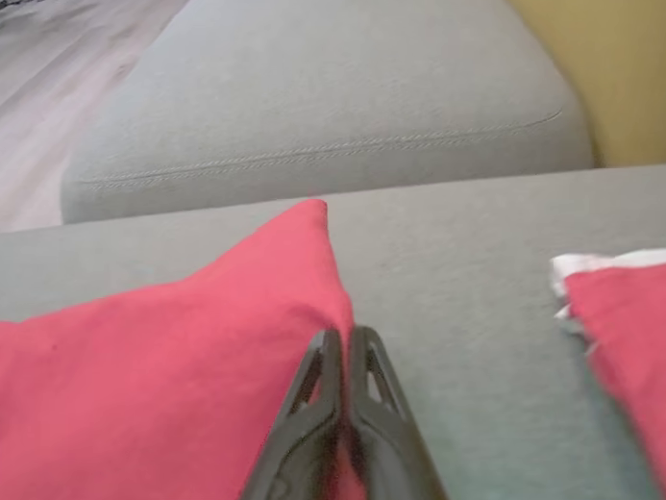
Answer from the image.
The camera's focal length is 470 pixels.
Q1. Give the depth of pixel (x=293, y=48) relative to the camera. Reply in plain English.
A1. Its depth is about 56.7 cm.

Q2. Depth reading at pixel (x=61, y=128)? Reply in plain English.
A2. Somewhere near 150.4 cm.

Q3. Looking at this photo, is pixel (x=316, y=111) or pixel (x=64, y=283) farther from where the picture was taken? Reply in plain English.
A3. Pixel (x=316, y=111) is further.

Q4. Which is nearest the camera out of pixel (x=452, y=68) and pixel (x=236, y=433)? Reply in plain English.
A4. The nearer one is pixel (x=236, y=433).

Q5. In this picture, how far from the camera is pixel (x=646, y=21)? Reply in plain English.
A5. 39.8 cm.

